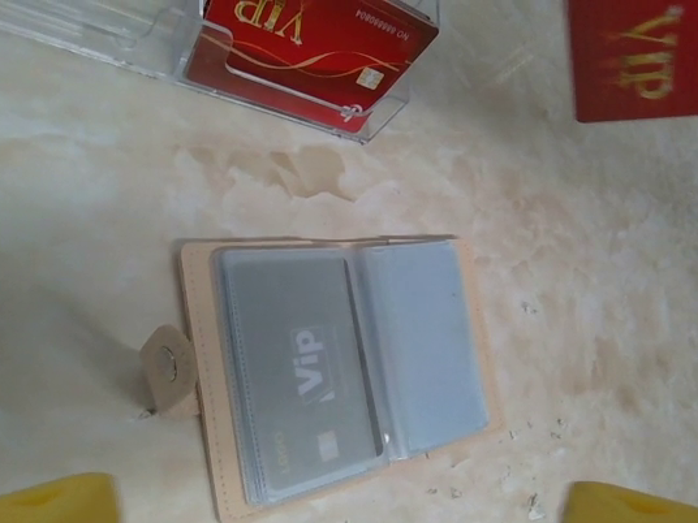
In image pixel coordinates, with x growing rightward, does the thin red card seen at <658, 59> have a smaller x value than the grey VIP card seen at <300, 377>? No
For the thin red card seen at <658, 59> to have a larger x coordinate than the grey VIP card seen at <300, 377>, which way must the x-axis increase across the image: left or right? Right
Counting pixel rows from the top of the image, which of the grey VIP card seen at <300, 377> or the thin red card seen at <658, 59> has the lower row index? The thin red card
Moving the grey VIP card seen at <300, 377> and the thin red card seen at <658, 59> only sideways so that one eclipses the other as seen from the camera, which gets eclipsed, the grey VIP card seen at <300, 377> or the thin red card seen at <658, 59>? The grey VIP card
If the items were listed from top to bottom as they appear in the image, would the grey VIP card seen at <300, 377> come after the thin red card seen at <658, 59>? Yes
